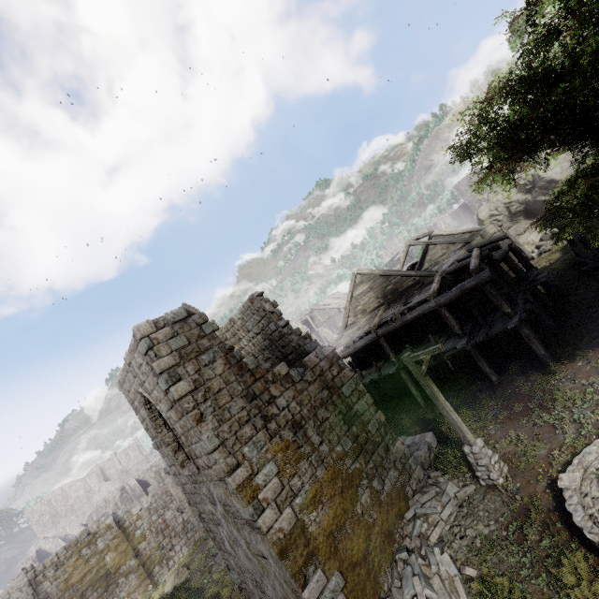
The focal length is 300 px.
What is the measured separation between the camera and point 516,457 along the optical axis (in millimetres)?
10000

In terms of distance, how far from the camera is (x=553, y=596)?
6.28 metres

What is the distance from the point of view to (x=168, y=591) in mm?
18500

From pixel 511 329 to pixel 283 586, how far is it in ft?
54.3

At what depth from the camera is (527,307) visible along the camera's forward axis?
13.6m

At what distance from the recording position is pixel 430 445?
13031mm

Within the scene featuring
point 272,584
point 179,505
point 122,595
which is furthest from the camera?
point 179,505

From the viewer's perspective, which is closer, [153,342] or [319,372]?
[153,342]

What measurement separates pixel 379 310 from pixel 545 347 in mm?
8978

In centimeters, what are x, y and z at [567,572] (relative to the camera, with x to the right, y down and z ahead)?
(557, 567, 623)

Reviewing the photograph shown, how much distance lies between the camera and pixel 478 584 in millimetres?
7117

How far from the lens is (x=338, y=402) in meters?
11.0

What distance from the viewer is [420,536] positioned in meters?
9.47

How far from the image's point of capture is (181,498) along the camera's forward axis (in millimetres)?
24531

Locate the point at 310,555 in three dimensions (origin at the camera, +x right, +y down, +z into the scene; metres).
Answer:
(0.29, 6.93, 8.11)

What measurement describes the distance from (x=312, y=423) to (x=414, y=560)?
470 cm

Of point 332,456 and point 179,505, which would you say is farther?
point 179,505

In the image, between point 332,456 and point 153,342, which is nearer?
point 153,342

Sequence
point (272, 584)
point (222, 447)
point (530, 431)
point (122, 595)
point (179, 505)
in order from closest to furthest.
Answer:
point (222, 447) < point (272, 584) < point (530, 431) < point (122, 595) < point (179, 505)

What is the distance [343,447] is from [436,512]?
11.8ft

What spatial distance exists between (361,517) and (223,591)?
10.9 meters

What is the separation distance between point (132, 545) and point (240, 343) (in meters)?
18.7

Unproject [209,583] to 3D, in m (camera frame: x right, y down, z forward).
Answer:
(-4.94, 15.55, 16.39)
